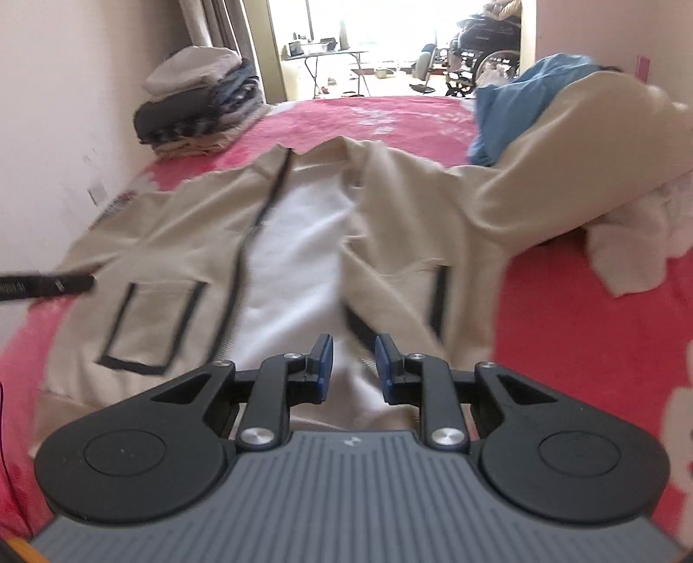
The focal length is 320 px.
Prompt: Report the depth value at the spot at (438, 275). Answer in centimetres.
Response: I'd say 26.7 cm.

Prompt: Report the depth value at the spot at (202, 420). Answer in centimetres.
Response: I'd say 5.9 cm.

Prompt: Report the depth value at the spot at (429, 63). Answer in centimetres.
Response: I'd say 185.3 cm.

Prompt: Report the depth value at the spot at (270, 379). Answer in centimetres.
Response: I'd say 8.2 cm.

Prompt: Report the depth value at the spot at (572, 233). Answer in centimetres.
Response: I'd say 30.7 cm.

